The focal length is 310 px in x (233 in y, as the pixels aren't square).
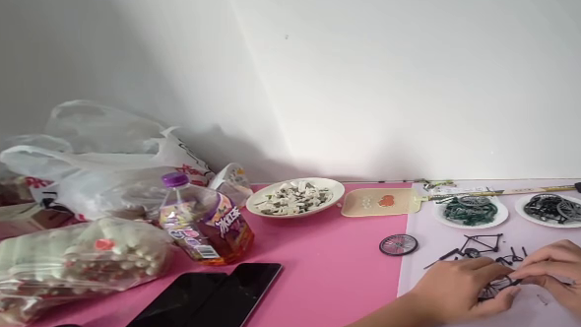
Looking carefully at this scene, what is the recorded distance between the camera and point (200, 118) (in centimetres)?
89.4

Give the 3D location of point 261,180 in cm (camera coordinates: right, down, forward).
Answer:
(-7.2, 6.3, 92.8)

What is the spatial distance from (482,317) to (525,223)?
0.955 ft

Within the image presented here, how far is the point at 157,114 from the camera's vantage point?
925 mm

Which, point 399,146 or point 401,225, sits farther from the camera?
point 399,146

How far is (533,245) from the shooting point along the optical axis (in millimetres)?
391

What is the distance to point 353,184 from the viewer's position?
0.80m

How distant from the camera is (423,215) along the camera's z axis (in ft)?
1.84

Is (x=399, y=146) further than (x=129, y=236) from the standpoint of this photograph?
Yes

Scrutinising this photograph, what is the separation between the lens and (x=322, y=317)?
0.39 m

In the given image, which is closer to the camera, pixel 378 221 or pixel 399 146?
pixel 378 221

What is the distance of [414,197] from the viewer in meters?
0.64

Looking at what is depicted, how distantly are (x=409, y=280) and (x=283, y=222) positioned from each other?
34.0 cm

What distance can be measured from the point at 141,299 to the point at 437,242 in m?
0.47

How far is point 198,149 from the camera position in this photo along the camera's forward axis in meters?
0.95

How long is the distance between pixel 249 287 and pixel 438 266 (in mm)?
401

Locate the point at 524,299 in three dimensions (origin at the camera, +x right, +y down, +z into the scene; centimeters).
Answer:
(28.9, 23.2, 30.0)

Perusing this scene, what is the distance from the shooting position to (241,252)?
1.877 feet

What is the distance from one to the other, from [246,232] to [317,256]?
14.1 cm

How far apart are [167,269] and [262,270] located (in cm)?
14.8

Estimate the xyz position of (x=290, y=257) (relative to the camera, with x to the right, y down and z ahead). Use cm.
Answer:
(-0.6, 21.4, 54.4)
